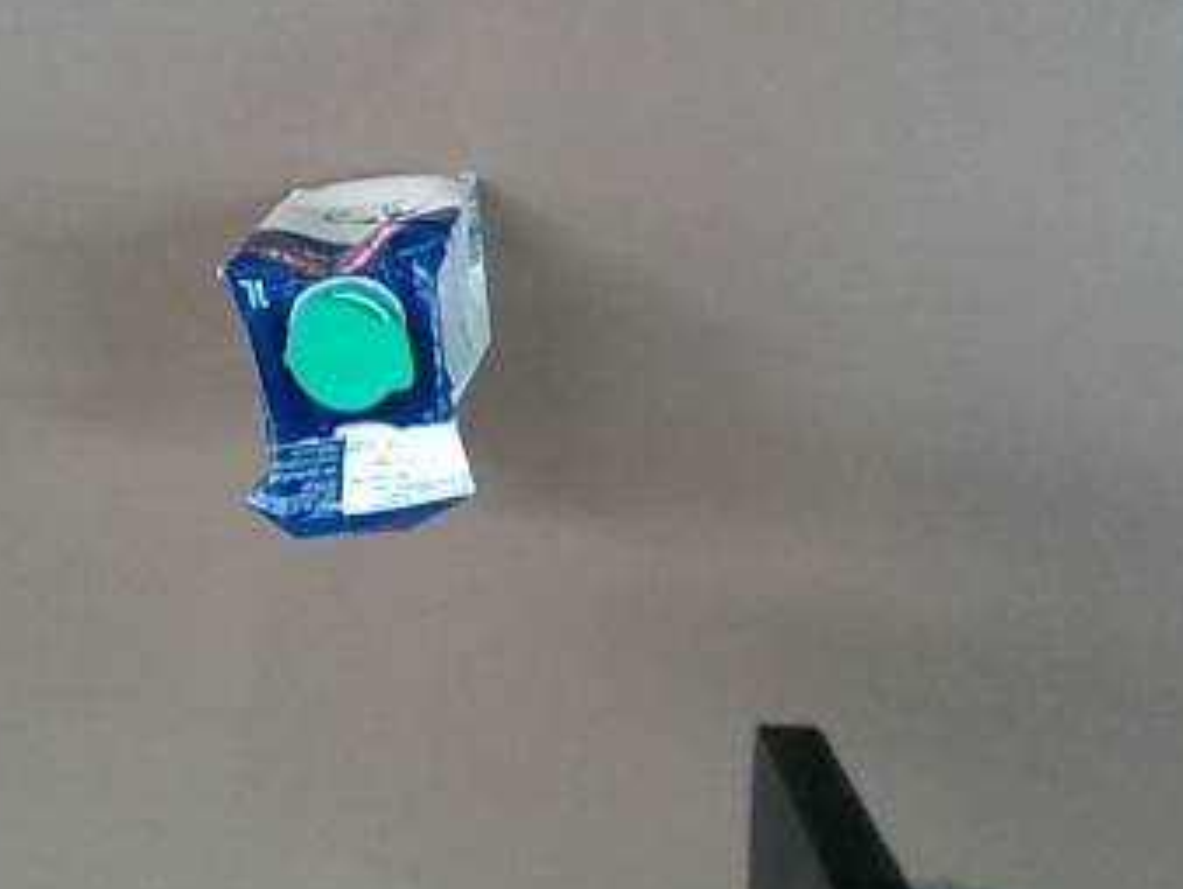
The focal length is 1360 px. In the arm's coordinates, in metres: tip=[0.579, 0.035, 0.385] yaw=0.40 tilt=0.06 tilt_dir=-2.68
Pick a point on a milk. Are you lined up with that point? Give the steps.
Milk: at (351, 365)
Where the gripper would land: (453, 406)
Gap right in the image ≈ -0.025 m
Gap up in the image ≈ 0.012 m
Image right, in the arm's axes = (cos(yaw), sin(yaw)) = (cos(0.40), sin(0.40)) = (0.921, 0.389)
Image up, in the arm's axes = (-sin(yaw), cos(yaw)) = (-0.389, 0.921)
Move = gap right × image right + gap up × image up = -0.025 × (0.921, 0.389) + 0.012 × (-0.389, 0.921) = (-0.028, 0.001) m
Target = tip + move = (0.579, 0.035) + (-0.028, 0.001) = (0.551, 0.036) m
Length of the move = √((-0.028)² + 0.001²) = 0.028 m
Lined up (within 0.02 m)? 0.028 ≥ 0.02, so no
